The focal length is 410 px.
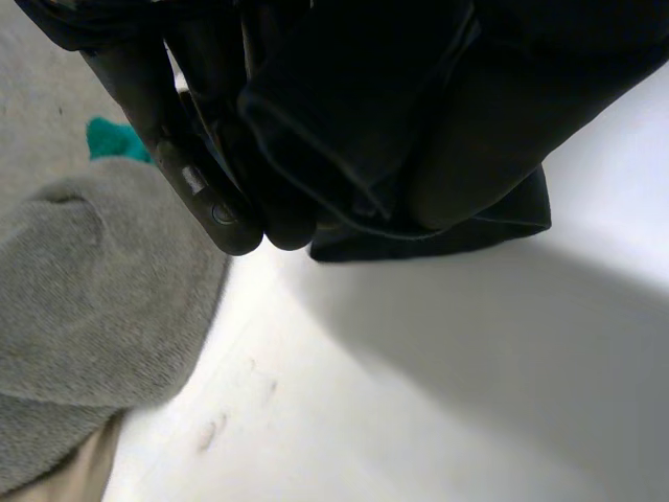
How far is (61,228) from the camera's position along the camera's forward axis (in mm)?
324

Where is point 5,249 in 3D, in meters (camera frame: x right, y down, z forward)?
(-0.256, -0.004, 0.315)

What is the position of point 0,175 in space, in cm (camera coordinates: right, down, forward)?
(-47.7, -11.3, 57.9)

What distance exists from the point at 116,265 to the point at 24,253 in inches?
3.02

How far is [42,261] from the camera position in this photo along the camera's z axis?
31.3 cm

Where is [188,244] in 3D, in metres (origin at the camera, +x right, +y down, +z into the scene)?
(-0.108, -0.008, 0.303)

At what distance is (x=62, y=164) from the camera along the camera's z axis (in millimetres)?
616

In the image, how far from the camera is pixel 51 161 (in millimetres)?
608

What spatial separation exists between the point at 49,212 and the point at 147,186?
0.270 ft

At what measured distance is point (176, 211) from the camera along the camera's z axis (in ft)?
1.041

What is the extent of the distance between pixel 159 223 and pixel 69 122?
0.426m

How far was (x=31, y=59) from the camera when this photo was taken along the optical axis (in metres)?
0.556

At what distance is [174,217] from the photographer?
315 millimetres

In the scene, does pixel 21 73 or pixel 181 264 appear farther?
pixel 21 73

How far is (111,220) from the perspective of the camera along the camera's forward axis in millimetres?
321

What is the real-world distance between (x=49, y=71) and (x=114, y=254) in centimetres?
43.4

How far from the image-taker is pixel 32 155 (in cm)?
59.3

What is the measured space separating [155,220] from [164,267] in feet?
0.140

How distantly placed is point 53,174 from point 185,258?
46.2 centimetres
